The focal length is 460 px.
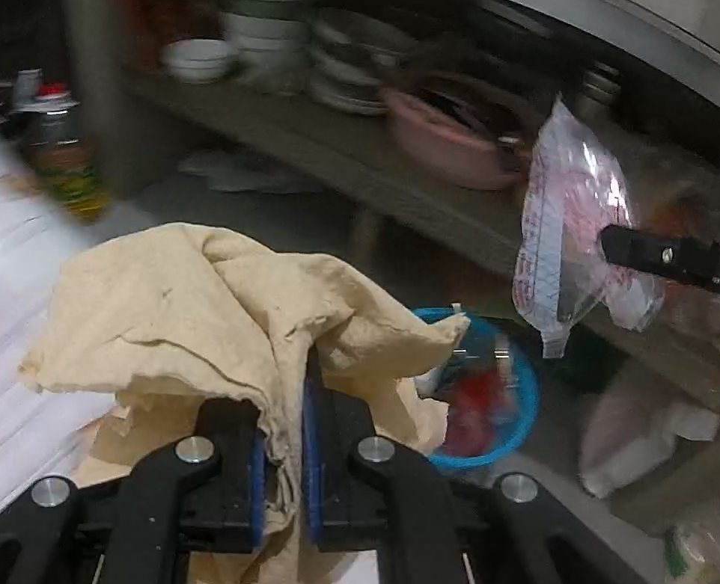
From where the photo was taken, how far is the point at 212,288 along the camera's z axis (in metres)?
0.110

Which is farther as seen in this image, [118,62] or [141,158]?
[141,158]

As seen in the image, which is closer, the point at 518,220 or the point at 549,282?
the point at 549,282

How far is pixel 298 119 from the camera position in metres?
0.716

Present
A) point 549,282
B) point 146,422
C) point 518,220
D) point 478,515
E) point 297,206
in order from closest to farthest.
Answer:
point 478,515, point 146,422, point 549,282, point 518,220, point 297,206

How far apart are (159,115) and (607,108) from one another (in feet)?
3.244

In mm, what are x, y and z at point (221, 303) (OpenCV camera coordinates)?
(-33, 3, 108)

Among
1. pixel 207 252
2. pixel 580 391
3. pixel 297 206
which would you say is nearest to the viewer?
pixel 207 252

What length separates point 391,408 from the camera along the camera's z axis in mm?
134

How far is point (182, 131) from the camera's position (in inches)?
42.14

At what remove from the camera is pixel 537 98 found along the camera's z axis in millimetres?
763

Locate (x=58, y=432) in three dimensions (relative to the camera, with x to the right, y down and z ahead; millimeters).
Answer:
(-165, 85, 212)

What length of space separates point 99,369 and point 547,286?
0.186 meters

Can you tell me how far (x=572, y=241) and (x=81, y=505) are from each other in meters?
0.206

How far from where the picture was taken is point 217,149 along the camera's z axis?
116.4 centimetres

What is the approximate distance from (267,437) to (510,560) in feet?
0.172

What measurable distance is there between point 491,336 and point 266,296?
60.7cm

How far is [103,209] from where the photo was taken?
3.214 ft

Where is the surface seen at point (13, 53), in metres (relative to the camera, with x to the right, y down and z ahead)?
(-0.976, -0.688, 0.917)

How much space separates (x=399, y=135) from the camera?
0.669m

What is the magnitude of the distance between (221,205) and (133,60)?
0.412 m

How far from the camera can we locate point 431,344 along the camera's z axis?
0.138 m

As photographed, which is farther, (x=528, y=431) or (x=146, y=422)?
(x=528, y=431)
